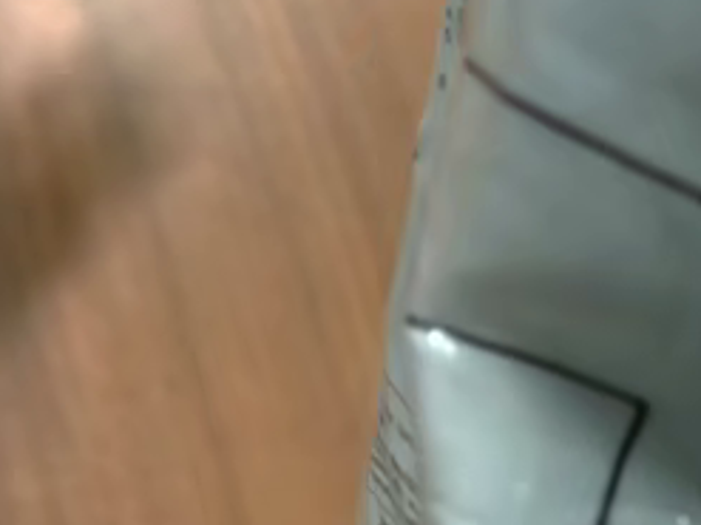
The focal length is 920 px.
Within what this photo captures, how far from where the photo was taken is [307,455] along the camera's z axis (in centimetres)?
44.5

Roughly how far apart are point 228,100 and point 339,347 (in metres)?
0.132

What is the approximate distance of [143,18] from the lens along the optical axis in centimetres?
46.0

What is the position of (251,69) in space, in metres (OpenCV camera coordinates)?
(-0.047, -0.096, 0.475)

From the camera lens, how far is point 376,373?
46.6cm

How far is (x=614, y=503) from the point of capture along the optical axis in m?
0.059

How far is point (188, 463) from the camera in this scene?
426 millimetres

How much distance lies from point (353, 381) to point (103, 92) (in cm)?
17.6

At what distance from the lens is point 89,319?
42.5 centimetres

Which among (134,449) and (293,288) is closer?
(134,449)

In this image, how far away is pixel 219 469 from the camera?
0.430 m

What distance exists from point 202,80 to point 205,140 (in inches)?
1.19

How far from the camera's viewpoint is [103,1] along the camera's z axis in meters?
0.455

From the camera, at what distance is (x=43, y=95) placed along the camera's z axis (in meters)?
0.437

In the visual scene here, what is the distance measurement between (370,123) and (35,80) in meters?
0.156

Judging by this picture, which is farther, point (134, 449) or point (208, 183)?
point (208, 183)

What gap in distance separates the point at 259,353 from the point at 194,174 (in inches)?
3.50

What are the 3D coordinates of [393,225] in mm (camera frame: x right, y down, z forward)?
(24, -19, 484)

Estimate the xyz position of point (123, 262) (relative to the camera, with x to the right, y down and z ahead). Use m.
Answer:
(-0.096, -0.001, 0.434)

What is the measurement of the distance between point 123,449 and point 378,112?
207mm
